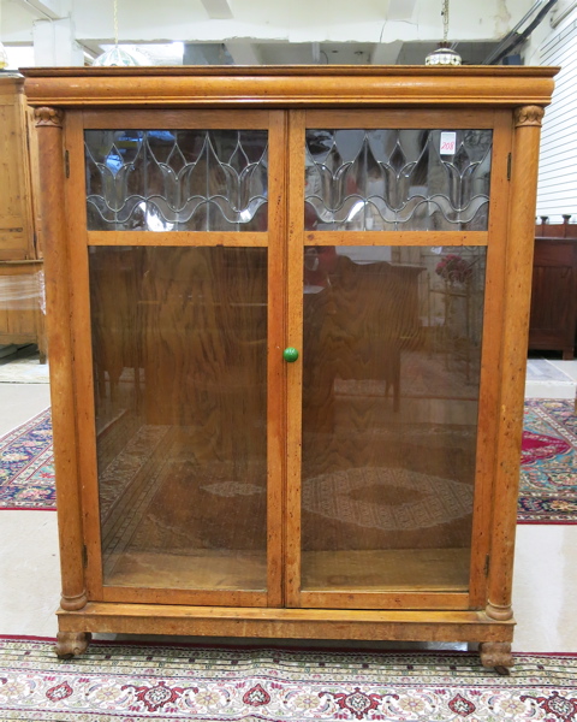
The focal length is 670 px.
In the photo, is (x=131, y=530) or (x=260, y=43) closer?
(x=131, y=530)

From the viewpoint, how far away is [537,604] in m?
2.16

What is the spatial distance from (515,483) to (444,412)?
26 cm

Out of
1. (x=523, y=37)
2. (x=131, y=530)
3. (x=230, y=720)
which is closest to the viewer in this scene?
(x=230, y=720)

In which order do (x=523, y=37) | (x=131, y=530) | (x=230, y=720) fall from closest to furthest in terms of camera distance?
1. (x=230, y=720)
2. (x=131, y=530)
3. (x=523, y=37)

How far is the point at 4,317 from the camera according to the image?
6.22m

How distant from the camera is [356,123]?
66.0 inches

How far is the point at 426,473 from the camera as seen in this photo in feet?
6.23

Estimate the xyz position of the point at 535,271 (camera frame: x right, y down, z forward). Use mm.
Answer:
(2319, -841, 6297)

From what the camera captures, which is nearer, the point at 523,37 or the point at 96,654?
the point at 96,654

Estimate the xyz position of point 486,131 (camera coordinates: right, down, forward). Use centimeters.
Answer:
(49, -57, 168)

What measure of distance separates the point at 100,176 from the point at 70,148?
0.32ft

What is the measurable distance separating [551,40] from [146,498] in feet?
27.6

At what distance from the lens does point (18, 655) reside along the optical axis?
187 cm

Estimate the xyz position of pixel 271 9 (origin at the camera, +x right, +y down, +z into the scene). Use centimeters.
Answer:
(-22, -441, 841)

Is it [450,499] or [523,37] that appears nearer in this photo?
[450,499]

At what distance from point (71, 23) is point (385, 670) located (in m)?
8.87

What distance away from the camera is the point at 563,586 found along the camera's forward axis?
7.49ft

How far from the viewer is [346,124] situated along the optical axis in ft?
5.50

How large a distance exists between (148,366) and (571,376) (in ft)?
15.3

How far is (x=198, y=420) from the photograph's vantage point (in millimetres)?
1956

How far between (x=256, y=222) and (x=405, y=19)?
25.2ft

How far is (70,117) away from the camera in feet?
5.56
